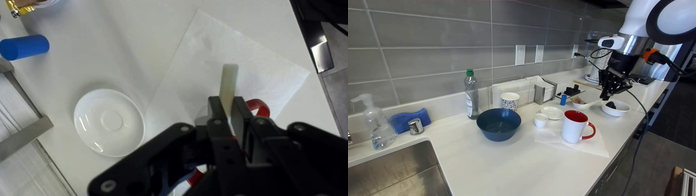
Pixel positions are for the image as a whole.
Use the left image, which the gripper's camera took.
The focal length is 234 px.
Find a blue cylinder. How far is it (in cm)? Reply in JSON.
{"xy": [23, 47], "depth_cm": 32.4}
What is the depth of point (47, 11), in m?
0.355
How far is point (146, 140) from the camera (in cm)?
39.7
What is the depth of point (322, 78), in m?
1.163
